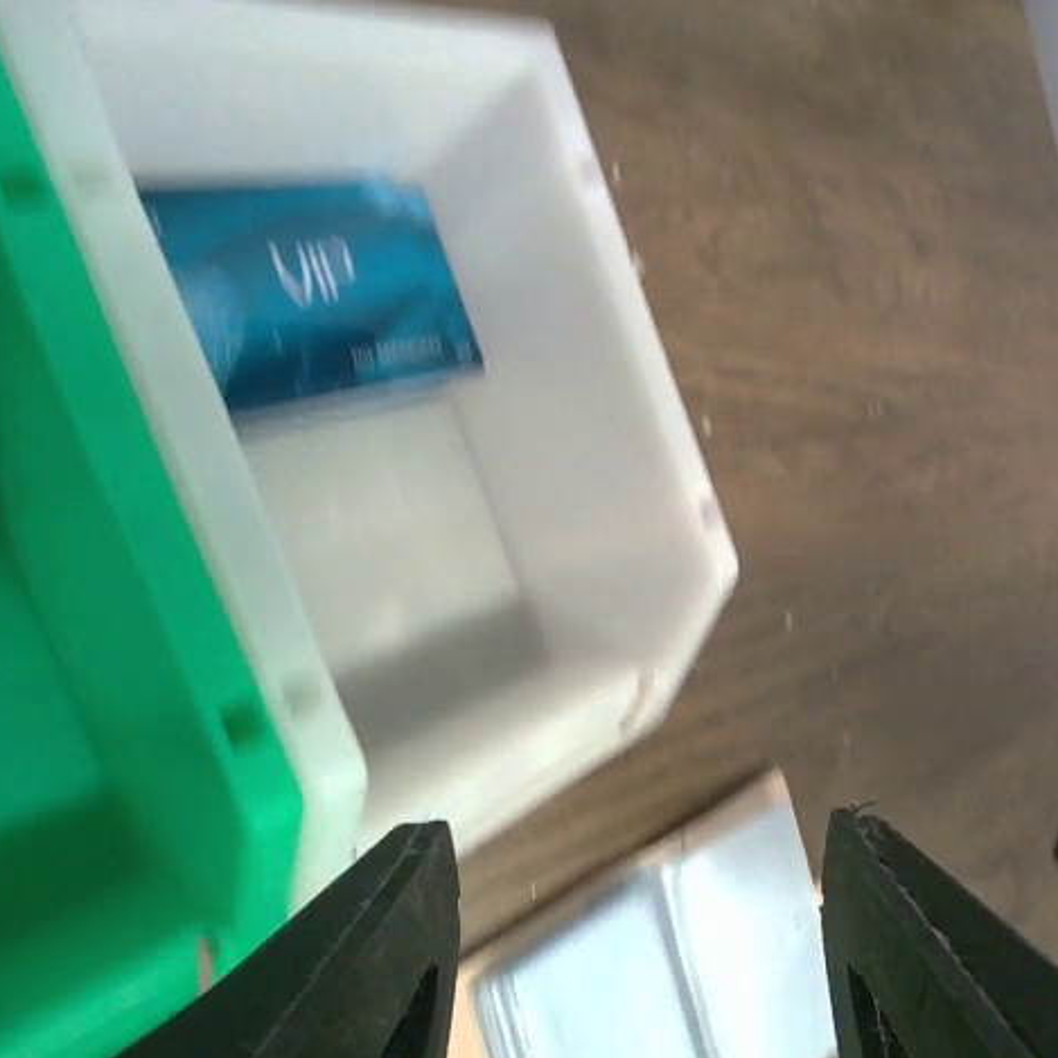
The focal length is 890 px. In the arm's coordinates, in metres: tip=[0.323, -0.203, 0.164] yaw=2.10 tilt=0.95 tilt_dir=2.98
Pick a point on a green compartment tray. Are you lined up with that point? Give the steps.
Green compartment tray: pixel (102, 799)
Spot straight below the gripper: (340, 836)
Gap right in the image ≈ -0.024 m
Gap up in the image ≈ 0.006 m
Image right, in the arm's axes = (cos(yaw), sin(yaw)) = (cos(2.10), sin(2.10)) = (-0.505, 0.863)
Image up, in the arm's axes = (-sin(yaw), cos(yaw)) = (-0.863, -0.505)
Move = gap right × image right + gap up × image up = -0.024 × (-0.505, 0.863) + 0.006 × (-0.863, -0.505) = (0.007, -0.024) m
Goal = tip + move = (0.323, -0.203) + (0.007, -0.024) = (0.330, -0.227) m
Length of the move = √(0.007² + (-0.024)²) = 0.025 m
Lined up (within 0.02 m)? 0.025 ≥ 0.02, so no
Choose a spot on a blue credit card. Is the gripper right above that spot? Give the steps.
Blue credit card: pixel (319, 287)
Spot straight below the gripper: (340, 836)
Gap right in the image ≈ 0.003 m
Gap up in the image ≈ 0.127 m
Image right, in the arm's axes = (cos(yaw), sin(yaw)) = (cos(2.10), sin(2.10)) = (-0.505, 0.863)
Image up, in the arm's axes = (-sin(yaw), cos(yaw)) = (-0.863, -0.505)
Move = gap right × image right + gap up × image up = 0.003 × (-0.505, 0.863) + 0.127 × (-0.863, -0.505) = (-0.111, -0.062) m
Goal = tip + move = (0.323, -0.203) + (-0.111, -0.062) = (0.212, -0.265) m
Length of the move = √((-0.111)² + (-0.062)²) = 0.127 m
Lined up (within 0.02 m)? 0.127 ≥ 0.02, so no
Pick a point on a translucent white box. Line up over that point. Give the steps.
Translucent white box: pixel (495, 562)
Spot straight below the gripper: (340, 836)
Gap right in the image ≈ 0.074 m
Gap up in the image ≈ 0.073 m
Image right, in the arm's axes = (cos(yaw), sin(yaw)) = (cos(2.10), sin(2.10)) = (-0.505, 0.863)
Image up, in the arm's axes = (-sin(yaw), cos(yaw)) = (-0.863, -0.505)
Move = gap right × image right + gap up × image up = 0.074 × (-0.505, 0.863) + 0.073 × (-0.863, -0.505) = (-0.100, 0.027) m
Goal = tip + move = (0.323, -0.203) + (-0.100, 0.027) = (0.223, -0.176) m
Length of the move = √((-0.100)² + 0.027²) = 0.104 m
Lined up already (within 0.02 m)? 0.104 ≥ 0.02, so no
